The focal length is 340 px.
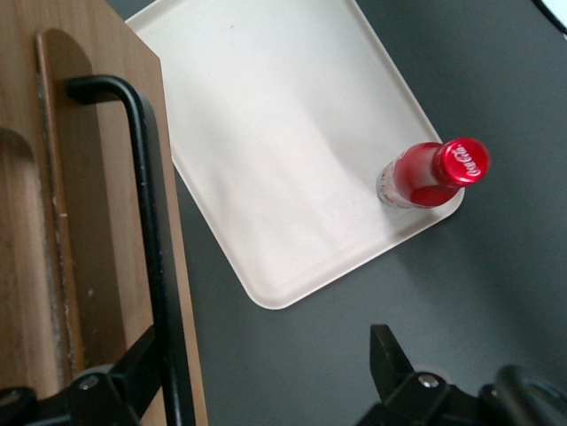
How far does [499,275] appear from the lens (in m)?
0.38

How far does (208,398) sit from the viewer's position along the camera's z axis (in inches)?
16.24

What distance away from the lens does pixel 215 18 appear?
0.40 metres

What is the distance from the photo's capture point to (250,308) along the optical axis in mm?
405

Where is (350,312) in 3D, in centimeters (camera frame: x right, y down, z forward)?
(7.2, 11.5, 39.4)

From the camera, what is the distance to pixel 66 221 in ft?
0.42

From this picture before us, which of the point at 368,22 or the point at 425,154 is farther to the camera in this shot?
the point at 368,22

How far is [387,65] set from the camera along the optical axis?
38.0 cm

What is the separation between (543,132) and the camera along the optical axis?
0.37m

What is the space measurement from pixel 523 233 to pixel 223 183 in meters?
0.34

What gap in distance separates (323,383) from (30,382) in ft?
1.12

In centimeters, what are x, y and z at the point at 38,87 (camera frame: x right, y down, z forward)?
(-9.3, -4.7, 12.7)

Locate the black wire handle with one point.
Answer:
(151,232)

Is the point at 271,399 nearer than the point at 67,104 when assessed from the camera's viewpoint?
No

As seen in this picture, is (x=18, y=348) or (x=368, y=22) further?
(x=368, y=22)

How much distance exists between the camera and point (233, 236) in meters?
0.40

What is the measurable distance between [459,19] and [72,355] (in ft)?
1.50

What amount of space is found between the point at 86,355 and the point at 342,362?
0.32 metres
